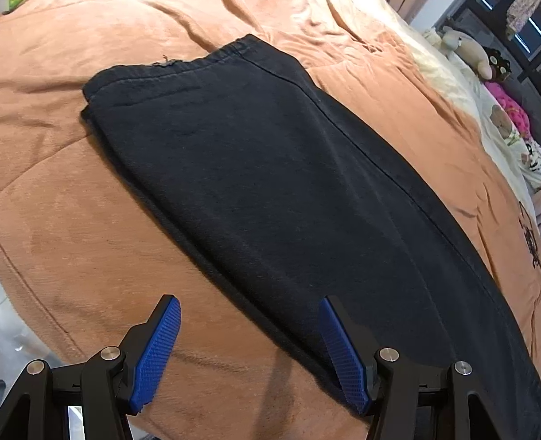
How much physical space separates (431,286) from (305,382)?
0.151m

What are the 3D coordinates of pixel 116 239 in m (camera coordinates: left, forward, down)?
(0.082, 0.127, 0.010)

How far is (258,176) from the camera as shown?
0.594 feet

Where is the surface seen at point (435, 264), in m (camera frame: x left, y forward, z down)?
(-0.161, 0.226, 0.041)

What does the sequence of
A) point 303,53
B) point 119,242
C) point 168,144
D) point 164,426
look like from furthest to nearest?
1. point 303,53
2. point 168,144
3. point 119,242
4. point 164,426

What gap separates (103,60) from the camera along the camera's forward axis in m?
0.197

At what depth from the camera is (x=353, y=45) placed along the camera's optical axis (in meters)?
0.499

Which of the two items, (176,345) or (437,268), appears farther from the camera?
(437,268)

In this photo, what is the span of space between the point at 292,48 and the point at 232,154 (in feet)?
1.048

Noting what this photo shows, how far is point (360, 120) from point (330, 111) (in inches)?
1.74

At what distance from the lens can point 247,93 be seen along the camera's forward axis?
0.223m

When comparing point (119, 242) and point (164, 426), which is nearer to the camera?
point (164, 426)

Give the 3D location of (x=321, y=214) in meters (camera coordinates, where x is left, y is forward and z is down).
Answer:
(-0.036, 0.188, -0.004)

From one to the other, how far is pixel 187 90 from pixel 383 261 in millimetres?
206

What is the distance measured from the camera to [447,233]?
0.840 feet

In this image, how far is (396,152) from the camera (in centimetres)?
28.2

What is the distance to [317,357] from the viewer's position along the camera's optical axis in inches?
5.55

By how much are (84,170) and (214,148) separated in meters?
0.088

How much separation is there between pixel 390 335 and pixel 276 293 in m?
0.093

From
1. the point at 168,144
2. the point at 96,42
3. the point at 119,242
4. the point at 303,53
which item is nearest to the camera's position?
the point at 119,242

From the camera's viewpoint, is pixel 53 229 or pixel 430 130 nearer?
pixel 53 229

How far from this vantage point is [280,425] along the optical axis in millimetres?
117

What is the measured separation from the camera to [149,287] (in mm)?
123
